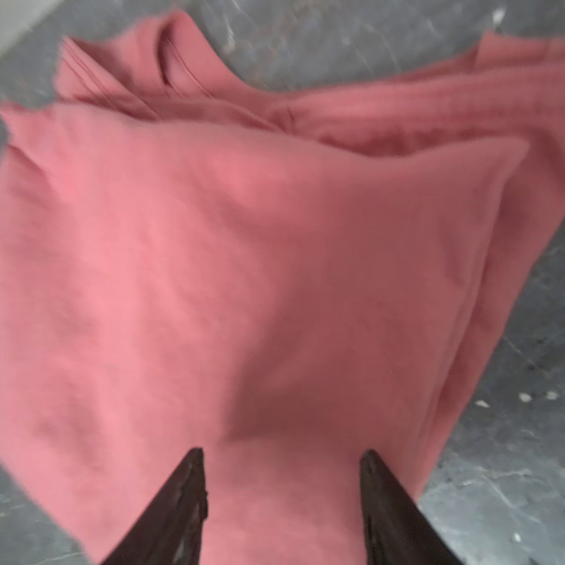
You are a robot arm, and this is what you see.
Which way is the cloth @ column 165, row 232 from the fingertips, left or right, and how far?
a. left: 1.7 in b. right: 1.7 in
a
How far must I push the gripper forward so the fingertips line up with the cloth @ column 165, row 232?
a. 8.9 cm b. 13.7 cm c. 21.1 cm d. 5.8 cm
d
